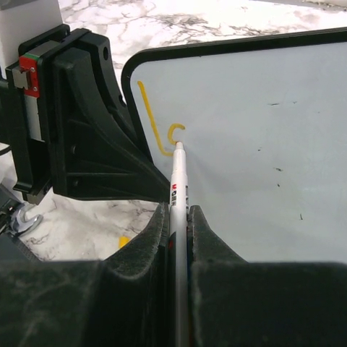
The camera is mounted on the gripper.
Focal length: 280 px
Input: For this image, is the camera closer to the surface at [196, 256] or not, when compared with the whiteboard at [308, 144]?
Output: Yes.
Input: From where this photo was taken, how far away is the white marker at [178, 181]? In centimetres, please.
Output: I'd say 16 cm.
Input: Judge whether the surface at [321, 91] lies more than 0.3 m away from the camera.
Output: No.
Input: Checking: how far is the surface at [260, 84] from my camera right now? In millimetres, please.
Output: Estimated at 141 mm.
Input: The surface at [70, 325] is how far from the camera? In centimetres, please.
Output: I'd estimate 3 cm.
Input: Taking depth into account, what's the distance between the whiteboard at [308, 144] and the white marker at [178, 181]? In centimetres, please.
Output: I'd say 8 cm.
